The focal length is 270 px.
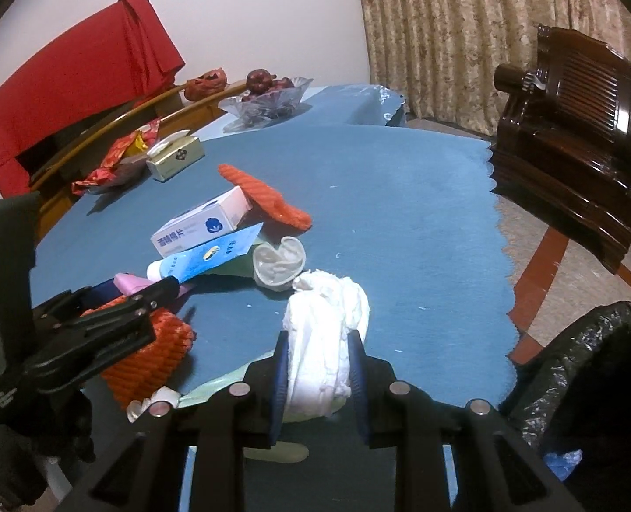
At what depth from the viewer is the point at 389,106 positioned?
825 millimetres

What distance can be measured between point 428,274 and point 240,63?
1.931 metres

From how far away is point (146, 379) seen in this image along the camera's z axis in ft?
0.524

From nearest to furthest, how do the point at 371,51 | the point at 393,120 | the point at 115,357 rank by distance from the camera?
the point at 115,357 → the point at 393,120 → the point at 371,51

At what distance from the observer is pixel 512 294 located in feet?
0.580

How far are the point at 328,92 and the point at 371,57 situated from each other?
1775 millimetres

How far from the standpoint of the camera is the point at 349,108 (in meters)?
0.634

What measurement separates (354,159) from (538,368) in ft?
1.123

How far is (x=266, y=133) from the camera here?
0.526 meters

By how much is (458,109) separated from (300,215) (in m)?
2.130

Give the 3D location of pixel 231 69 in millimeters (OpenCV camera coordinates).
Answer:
(-569, -1275, 1441)

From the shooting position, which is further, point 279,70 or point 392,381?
point 279,70

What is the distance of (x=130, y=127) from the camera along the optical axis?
1.049 meters

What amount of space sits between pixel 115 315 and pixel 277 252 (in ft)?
0.423

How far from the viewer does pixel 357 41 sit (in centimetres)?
183.9

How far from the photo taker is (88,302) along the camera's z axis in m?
0.165

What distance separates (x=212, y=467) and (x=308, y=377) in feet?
0.193

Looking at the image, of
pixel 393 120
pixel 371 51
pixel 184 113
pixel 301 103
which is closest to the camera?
pixel 301 103

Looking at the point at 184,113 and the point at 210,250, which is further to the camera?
the point at 184,113

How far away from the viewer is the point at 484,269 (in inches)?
7.91

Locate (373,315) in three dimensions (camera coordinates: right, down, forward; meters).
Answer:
(0.043, 0.044, 0.193)

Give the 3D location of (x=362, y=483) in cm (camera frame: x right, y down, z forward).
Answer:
(2.6, 12.8, 11.0)

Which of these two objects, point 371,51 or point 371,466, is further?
point 371,51
